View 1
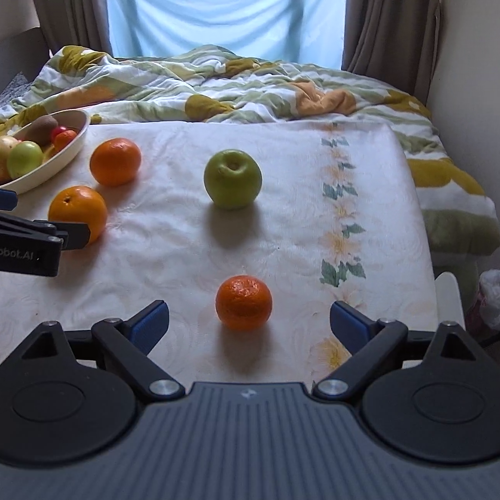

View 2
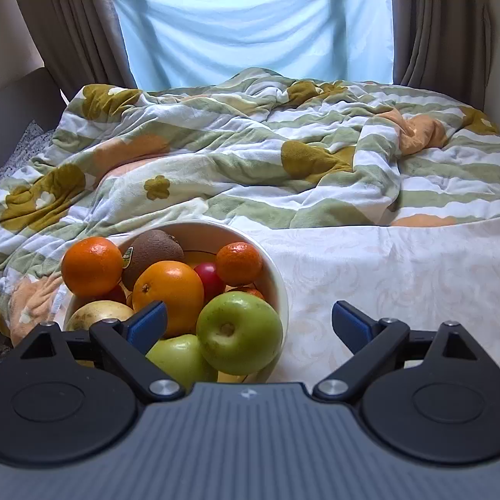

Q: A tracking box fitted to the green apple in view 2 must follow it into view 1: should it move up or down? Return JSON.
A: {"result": "up"}
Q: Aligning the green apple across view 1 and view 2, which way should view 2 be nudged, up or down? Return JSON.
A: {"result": "up"}
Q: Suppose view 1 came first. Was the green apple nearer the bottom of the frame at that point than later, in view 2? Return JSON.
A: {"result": "no"}
